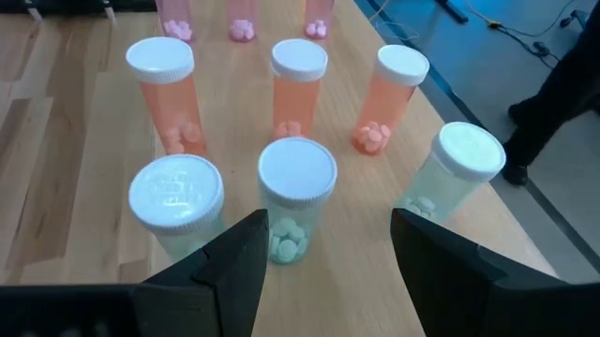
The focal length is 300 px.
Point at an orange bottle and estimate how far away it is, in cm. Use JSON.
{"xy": [400, 69], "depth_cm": 14.8}
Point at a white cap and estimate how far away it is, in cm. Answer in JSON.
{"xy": [159, 56], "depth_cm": 12.8}
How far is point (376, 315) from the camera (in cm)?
13.4
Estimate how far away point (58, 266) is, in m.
0.265
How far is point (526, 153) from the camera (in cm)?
160.7
